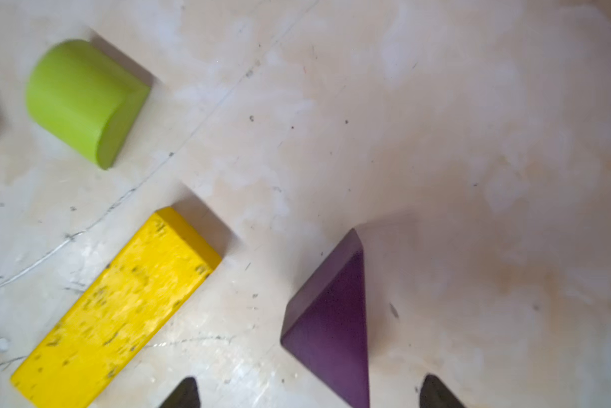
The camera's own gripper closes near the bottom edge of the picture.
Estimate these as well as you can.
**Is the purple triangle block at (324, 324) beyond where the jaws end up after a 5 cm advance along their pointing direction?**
No

